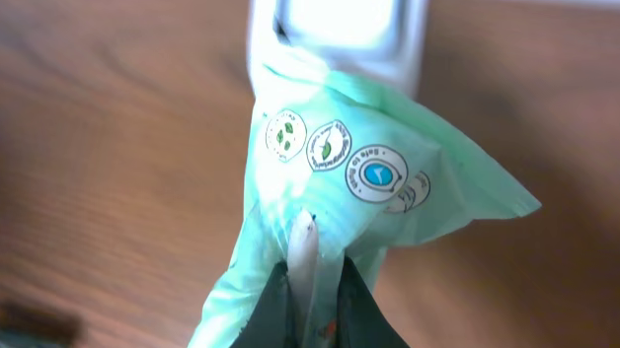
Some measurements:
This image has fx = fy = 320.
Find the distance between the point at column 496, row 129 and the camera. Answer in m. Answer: approx. 0.217 m
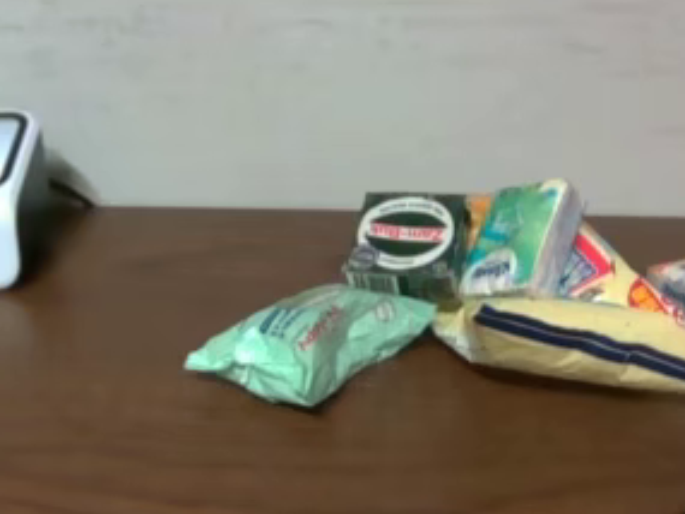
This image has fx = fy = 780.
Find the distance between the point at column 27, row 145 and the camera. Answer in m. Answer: approx. 0.509 m
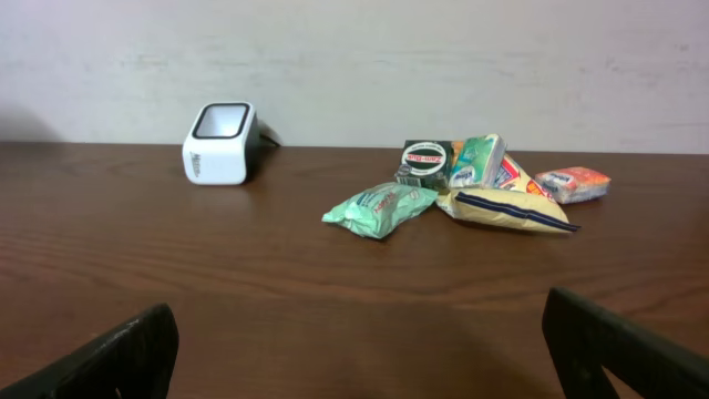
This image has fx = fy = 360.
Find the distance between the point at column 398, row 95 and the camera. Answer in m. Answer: approx. 0.567 m
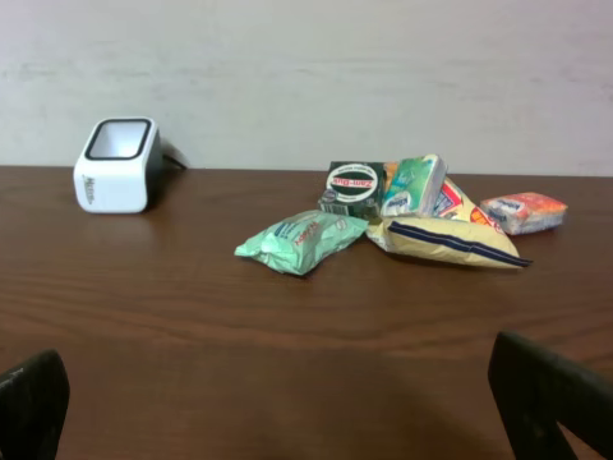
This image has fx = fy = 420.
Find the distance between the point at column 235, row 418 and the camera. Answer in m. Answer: approx. 0.268 m
